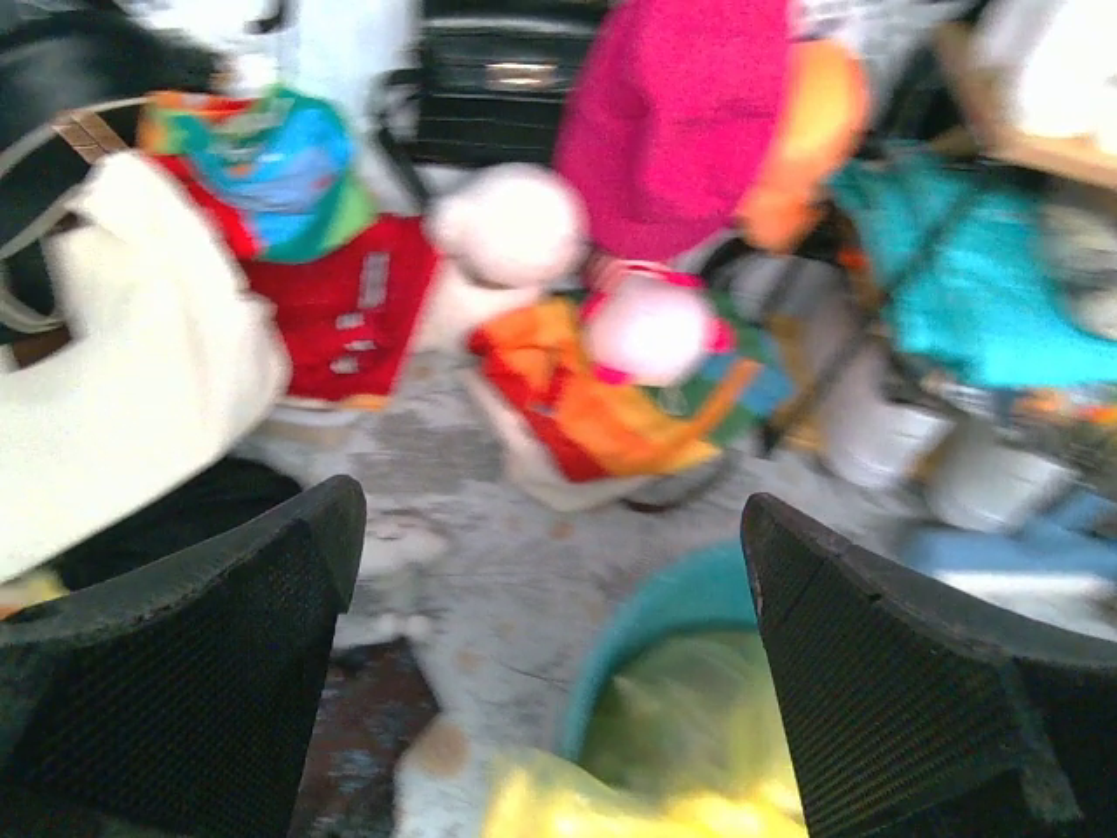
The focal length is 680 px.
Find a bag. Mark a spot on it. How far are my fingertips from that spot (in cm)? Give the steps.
Where the fingertips would meet: pixel (550, 500), depth ≈ 15.0 cm
Bag: pixel (491, 82), depth ≈ 53.4 cm
Ahead = object depth - fingertip depth = 53.4 - 15.0 = 38.4 cm
Right of the fingertips ≈ -5.2 cm
Down from the fingertips ≈ -29.1 cm
Distance = sqrt(ahead^2 + right^2 + down^2) = sqrt(38.4^2 + (-5.2)^2 + (-29.1)^2) = 48.5 cm
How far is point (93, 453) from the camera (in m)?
0.453
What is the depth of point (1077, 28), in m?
0.408
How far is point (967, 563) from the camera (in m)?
0.613
